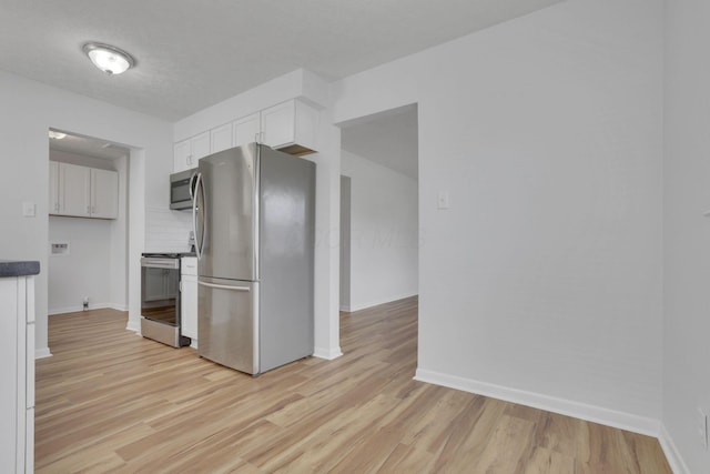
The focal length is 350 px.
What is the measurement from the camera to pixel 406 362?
284 cm

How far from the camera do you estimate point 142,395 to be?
220 cm

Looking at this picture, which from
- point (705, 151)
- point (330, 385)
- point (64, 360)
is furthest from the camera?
point (64, 360)

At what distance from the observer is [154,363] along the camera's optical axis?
2795 millimetres

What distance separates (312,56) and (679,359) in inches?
110

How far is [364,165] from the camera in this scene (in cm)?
550

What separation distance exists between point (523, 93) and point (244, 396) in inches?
101

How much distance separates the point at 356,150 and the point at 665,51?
3.67 m

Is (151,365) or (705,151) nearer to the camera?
(705,151)

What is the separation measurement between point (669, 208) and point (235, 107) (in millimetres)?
3321

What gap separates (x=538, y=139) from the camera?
2072 mm

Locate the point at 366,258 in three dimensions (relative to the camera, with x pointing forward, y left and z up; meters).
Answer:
(5.49, -0.18, -0.33)

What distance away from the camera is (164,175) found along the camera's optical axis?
12.9 ft

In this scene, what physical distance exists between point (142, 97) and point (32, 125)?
0.90 m

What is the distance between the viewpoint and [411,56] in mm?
2580

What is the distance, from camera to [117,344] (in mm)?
3326

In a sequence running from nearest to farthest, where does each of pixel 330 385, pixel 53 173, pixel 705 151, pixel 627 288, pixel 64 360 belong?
pixel 705 151 → pixel 627 288 → pixel 330 385 → pixel 64 360 → pixel 53 173

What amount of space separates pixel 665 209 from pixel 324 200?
224 cm

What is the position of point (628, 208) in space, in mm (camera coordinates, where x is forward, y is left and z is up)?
(1823, -1442, 152)

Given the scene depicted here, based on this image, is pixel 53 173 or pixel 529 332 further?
pixel 53 173

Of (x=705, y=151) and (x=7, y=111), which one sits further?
(x=7, y=111)

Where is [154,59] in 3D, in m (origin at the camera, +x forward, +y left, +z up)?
(2.67, 1.54, 1.37)

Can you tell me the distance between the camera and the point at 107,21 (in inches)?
86.9
